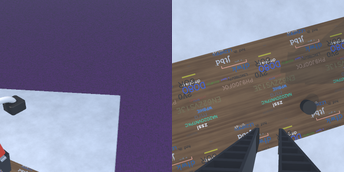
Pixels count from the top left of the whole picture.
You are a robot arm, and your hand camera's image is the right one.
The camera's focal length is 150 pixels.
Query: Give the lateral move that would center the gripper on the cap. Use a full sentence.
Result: The TCP must translate sideways to align with the cap, by 6.1 cm right.
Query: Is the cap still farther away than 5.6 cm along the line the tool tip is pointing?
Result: Yes
